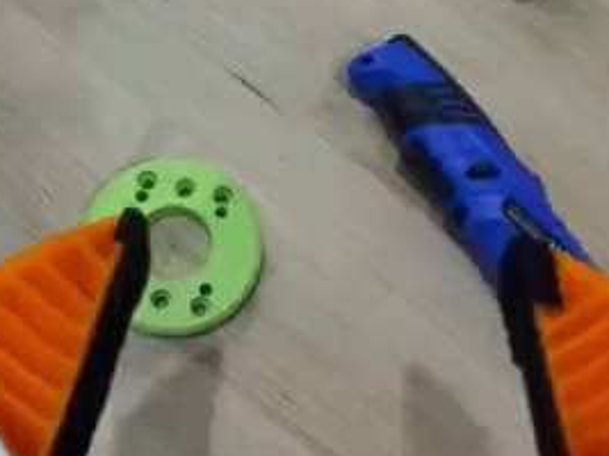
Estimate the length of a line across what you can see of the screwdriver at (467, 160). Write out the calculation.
Actual size ≈ 4.7 cm
Edges: (425, 190), (500, 138)
Size in pixels = sqrt((500 - 425)^2 + (190 - 138)^2) = 91 px
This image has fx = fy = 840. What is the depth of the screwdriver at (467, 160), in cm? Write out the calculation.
Distance from the camera = focal length * actual size / size in pixels = 840 * 4.7 / 91 = 43.4 cm
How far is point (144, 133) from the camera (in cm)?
44.3
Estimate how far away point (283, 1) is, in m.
0.478
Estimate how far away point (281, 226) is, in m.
0.440
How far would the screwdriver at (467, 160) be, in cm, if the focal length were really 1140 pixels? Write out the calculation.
Distance from the camera = focal length * actual size / size in pixels = 1140 * 4.7 / 91 = 58.9 cm
